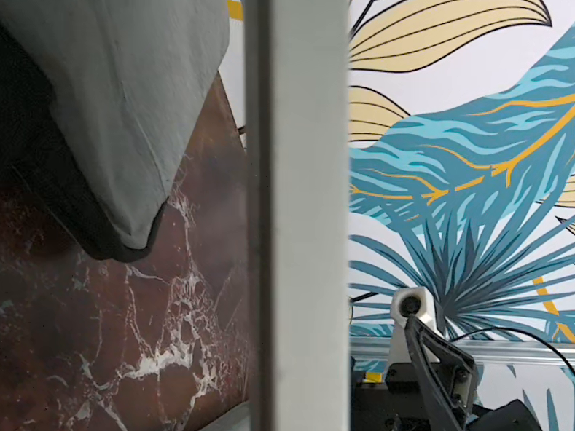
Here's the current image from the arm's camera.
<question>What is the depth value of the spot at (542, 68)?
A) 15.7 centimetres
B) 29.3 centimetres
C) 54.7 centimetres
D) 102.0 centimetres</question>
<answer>C</answer>
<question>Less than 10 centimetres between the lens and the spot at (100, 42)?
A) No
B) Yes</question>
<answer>A</answer>
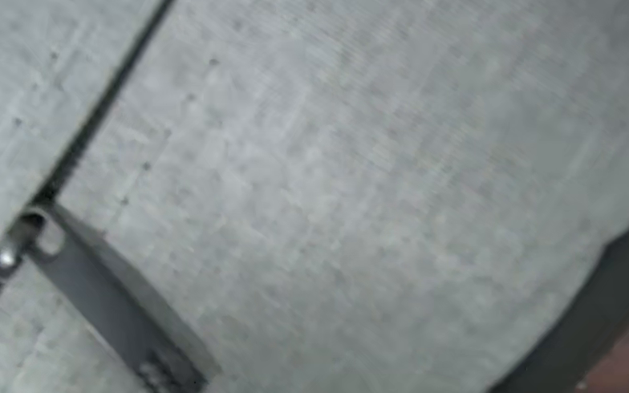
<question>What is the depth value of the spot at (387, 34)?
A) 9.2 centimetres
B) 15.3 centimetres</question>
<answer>A</answer>
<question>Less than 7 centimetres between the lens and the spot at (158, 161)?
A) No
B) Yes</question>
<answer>A</answer>
